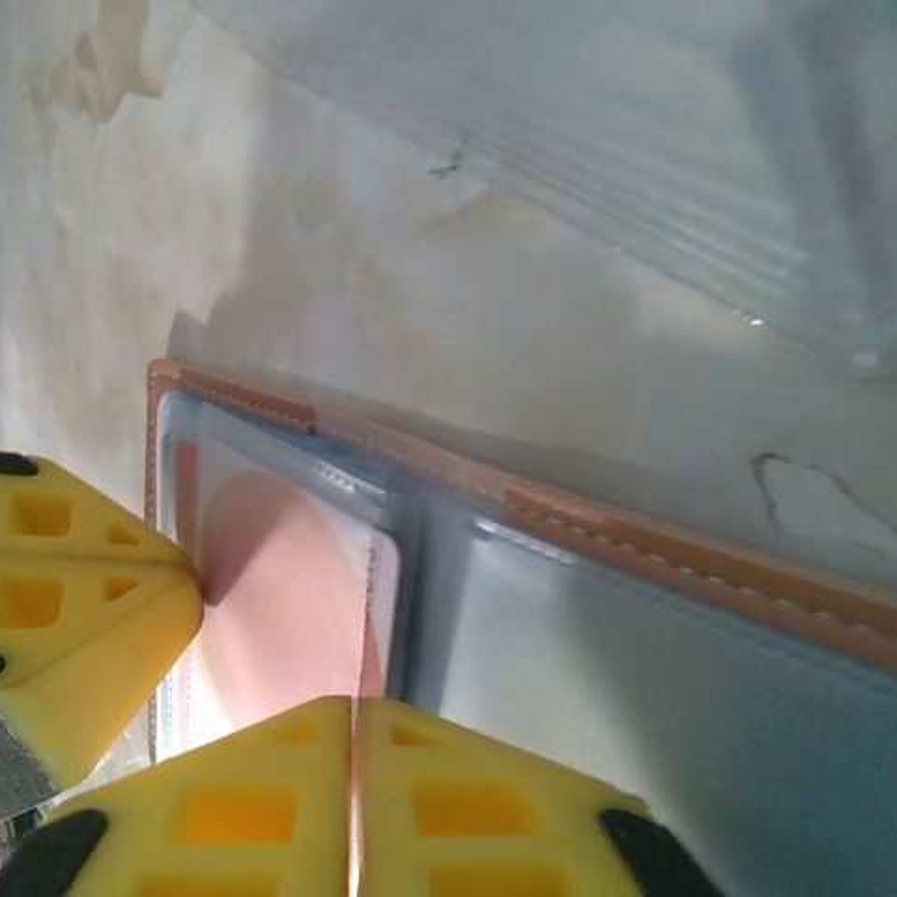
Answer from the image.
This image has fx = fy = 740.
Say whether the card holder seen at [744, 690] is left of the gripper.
No.

